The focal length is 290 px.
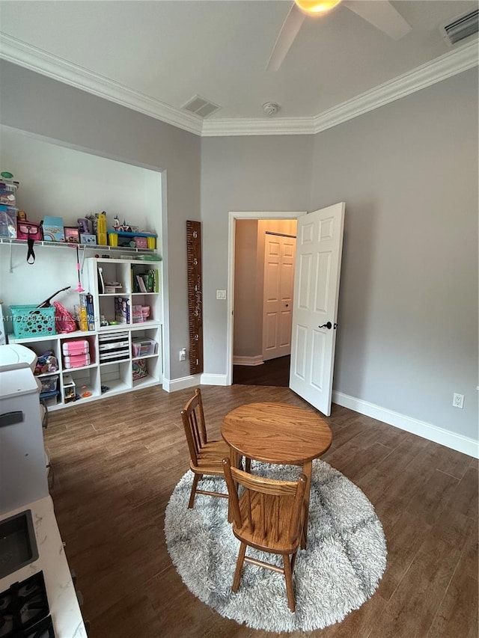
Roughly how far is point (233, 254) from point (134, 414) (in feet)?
6.83

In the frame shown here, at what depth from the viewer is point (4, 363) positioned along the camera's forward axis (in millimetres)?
1310

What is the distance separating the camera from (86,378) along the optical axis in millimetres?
3379

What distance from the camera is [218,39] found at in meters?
2.05

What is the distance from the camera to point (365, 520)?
66.7 inches

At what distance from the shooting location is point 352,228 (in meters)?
2.99

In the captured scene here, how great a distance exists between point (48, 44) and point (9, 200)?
47.8 inches

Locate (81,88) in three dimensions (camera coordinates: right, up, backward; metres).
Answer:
(-1.36, 1.99, -2.47)

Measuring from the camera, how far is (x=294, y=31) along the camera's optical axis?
1547 millimetres

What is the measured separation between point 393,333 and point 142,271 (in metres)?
2.91

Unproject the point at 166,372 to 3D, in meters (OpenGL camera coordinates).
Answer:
(-0.89, -0.65, -3.49)

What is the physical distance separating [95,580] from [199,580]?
1.60 feet

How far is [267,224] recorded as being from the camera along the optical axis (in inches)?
181

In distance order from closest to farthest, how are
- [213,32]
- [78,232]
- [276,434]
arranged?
[276,434] < [213,32] < [78,232]

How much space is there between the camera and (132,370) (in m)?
3.55

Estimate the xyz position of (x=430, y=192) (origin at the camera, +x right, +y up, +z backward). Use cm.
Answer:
(162, 107, -243)

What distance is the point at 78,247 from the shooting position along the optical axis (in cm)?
302

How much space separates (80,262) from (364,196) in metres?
3.10

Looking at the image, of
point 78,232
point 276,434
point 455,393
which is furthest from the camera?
point 78,232

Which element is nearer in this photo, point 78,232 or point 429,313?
point 429,313

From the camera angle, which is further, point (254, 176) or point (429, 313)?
point (254, 176)

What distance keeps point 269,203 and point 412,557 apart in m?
3.22

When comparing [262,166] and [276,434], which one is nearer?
[276,434]
